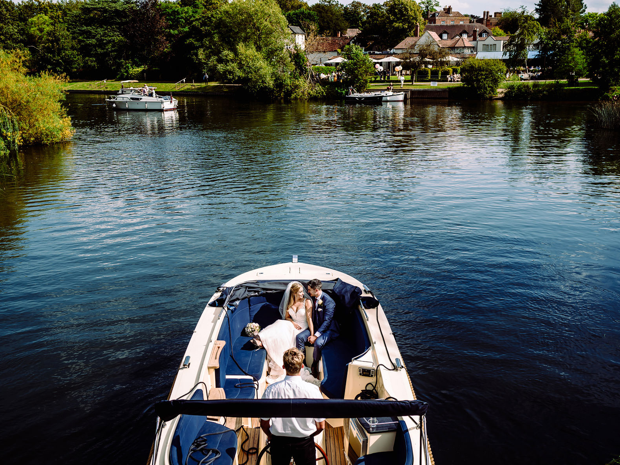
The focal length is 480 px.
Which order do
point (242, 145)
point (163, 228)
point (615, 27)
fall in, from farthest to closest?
point (615, 27) > point (242, 145) > point (163, 228)

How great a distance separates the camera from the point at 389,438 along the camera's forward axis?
5.89 meters

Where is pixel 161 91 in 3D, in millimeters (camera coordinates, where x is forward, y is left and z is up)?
(77255, 24008, 22857)

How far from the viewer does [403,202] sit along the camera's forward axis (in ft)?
69.1

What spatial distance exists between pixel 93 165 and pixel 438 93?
164 ft

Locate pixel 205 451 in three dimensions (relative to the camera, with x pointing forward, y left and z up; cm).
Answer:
(577, 127, -265)

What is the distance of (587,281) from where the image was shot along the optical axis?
13260mm

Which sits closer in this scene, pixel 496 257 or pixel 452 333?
pixel 452 333

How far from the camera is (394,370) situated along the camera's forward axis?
271 inches

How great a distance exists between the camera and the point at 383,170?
27514 mm

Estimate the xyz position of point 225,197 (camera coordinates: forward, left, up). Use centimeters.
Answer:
(2179, 385, 159)

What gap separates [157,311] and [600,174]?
79.5ft

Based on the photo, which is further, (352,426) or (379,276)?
(379,276)

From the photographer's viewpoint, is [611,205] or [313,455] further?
[611,205]

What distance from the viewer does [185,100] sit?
70.3 meters

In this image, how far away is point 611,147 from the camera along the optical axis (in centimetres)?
3237

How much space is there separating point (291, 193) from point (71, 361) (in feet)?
46.6

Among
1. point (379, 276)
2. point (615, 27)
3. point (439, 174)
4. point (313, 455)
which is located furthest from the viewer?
point (615, 27)

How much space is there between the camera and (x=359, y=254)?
599 inches

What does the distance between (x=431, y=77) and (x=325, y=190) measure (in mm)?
63553

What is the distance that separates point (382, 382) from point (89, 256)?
1165 cm

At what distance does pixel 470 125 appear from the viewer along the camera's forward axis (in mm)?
43434

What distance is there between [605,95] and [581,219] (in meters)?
45.3
